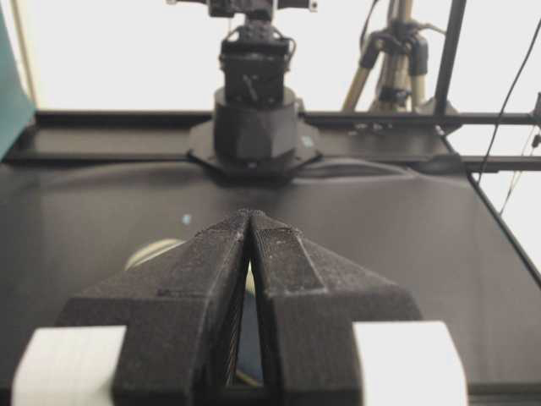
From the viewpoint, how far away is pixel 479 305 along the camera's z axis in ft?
1.835

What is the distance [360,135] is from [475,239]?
33.0 cm

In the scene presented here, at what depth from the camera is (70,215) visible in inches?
27.25

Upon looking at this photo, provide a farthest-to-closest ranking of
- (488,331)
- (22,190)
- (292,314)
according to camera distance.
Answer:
(22,190)
(488,331)
(292,314)

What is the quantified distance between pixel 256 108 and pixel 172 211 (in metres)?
0.181

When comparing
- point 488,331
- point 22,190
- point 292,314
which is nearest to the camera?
point 292,314

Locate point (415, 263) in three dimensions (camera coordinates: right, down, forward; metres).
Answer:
(0.178, 0.073, 0.618)

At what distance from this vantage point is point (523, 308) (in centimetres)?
55.9

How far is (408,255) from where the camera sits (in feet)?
2.065

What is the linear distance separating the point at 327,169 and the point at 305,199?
3.92 inches

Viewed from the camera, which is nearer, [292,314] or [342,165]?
[292,314]

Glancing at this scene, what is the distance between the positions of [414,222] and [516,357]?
0.772 feet

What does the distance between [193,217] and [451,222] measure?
1.101 feet

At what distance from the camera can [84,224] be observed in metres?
0.671

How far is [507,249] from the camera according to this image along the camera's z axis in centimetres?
65.3

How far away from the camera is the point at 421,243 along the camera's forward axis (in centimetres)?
65.6

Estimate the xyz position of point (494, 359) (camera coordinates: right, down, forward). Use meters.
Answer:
(0.216, 0.148, 0.494)

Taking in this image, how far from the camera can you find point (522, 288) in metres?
0.586

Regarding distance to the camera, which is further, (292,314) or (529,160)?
(529,160)

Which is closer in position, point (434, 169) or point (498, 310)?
point (498, 310)

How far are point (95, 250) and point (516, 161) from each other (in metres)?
0.674

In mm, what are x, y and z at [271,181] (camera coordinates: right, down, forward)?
(16, -26, 781)

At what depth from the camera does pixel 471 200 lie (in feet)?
2.456
